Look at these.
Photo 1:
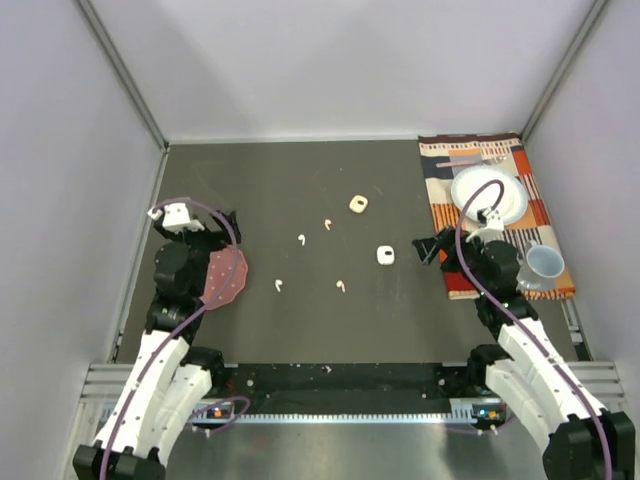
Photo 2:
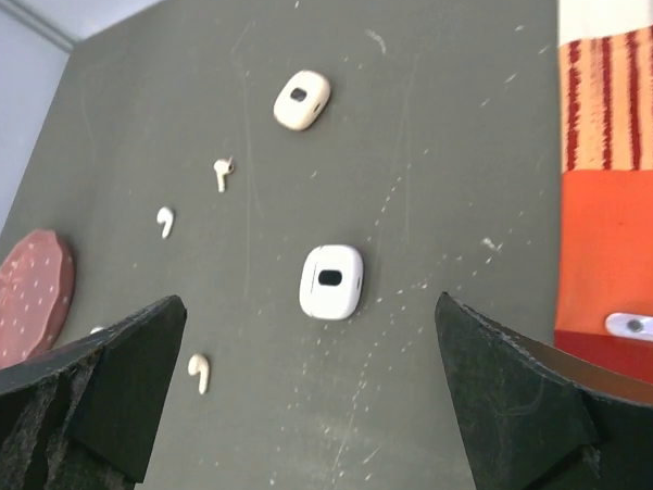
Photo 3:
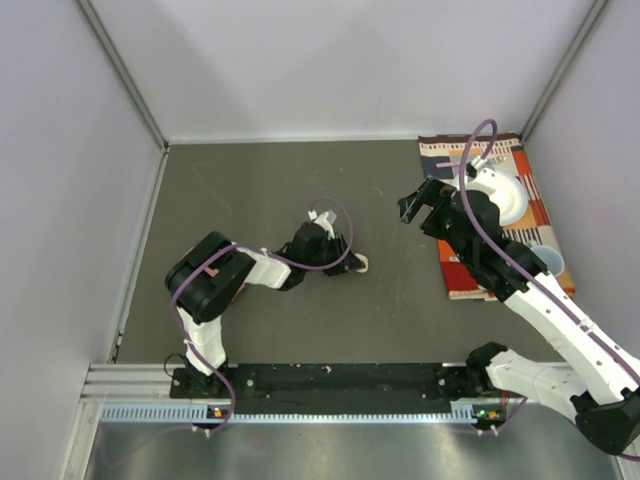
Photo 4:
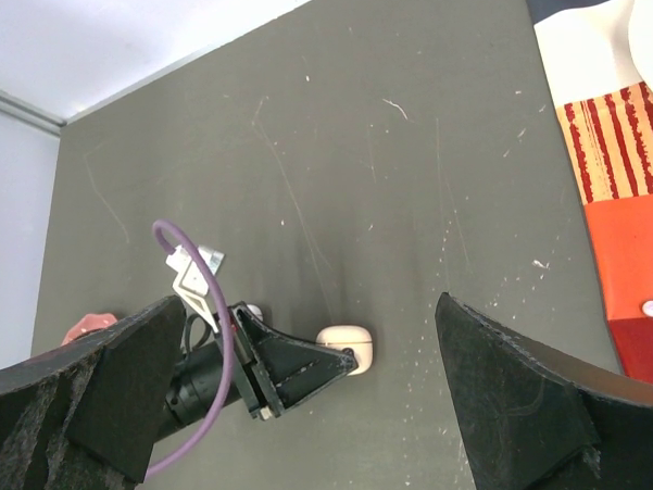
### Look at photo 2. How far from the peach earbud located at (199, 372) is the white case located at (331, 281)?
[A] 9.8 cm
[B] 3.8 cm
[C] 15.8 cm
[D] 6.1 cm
[C]

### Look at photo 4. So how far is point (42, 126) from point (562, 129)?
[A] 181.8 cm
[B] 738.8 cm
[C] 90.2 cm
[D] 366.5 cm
[C]

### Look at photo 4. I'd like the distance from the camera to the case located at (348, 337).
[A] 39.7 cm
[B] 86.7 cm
[A]

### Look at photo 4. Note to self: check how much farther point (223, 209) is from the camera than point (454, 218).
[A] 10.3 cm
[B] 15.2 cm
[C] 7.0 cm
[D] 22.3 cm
[B]

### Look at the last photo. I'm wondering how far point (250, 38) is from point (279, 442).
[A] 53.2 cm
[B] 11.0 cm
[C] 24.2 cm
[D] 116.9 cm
[A]

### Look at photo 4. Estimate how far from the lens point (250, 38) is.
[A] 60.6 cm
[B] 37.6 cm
[A]

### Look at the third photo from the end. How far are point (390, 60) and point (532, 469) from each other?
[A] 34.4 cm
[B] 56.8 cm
[A]

